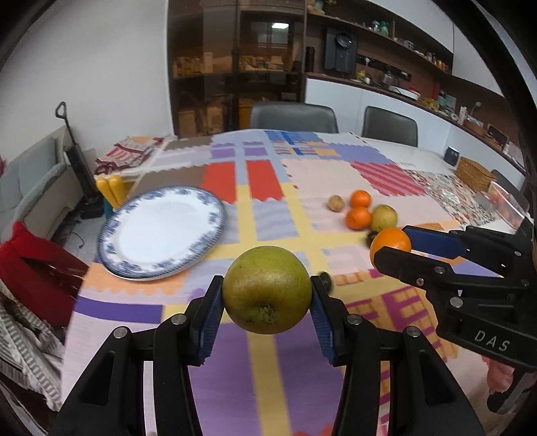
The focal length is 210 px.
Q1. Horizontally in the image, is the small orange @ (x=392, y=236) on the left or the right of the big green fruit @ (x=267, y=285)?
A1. right

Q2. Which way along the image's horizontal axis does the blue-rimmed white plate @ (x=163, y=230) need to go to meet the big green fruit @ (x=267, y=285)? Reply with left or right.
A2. right

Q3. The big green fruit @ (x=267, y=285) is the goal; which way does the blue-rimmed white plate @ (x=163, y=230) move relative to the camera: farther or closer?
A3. closer

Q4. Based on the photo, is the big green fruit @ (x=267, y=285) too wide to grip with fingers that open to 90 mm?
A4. no

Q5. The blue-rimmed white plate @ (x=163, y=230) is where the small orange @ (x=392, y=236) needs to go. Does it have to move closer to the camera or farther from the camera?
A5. farther

